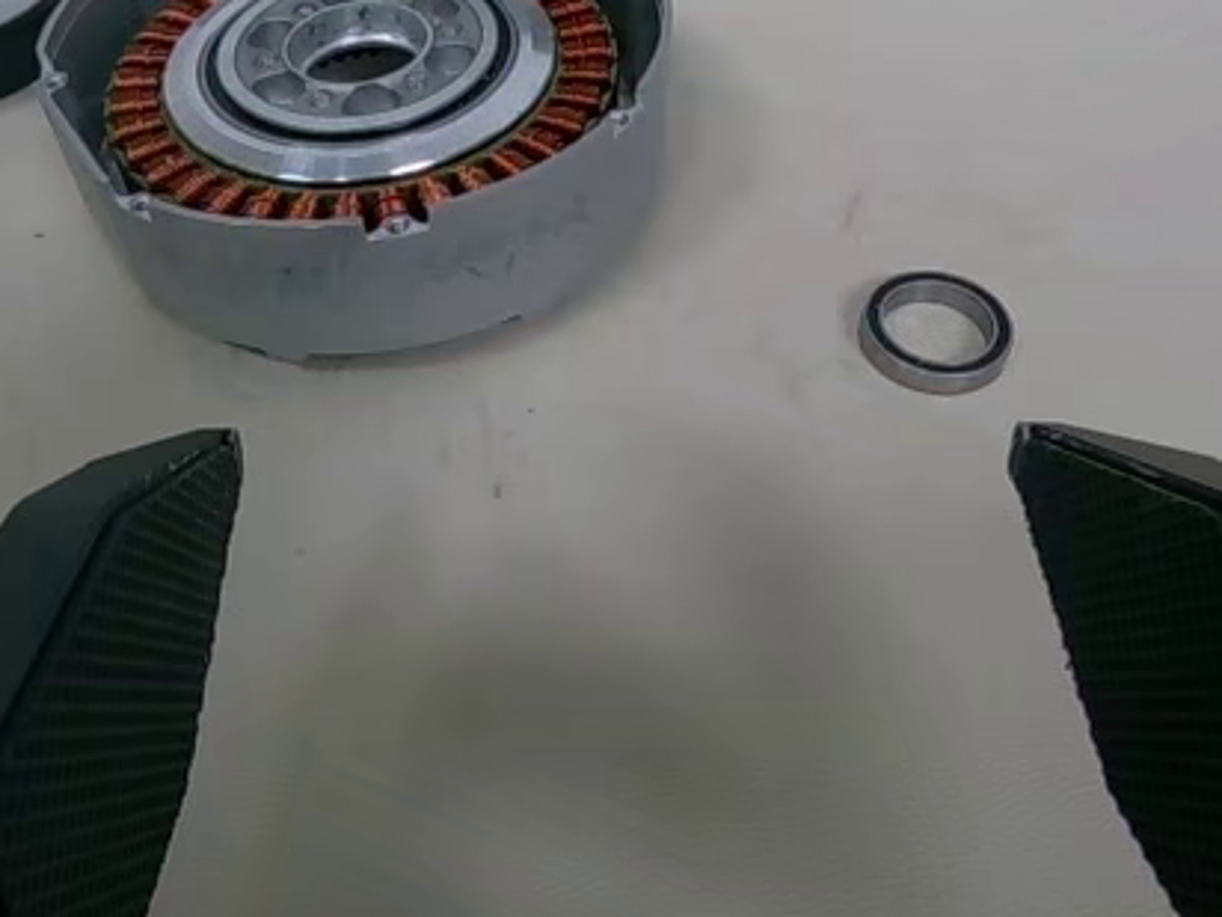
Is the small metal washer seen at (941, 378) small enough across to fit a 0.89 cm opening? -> Nope
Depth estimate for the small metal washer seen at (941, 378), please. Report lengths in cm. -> 15 cm
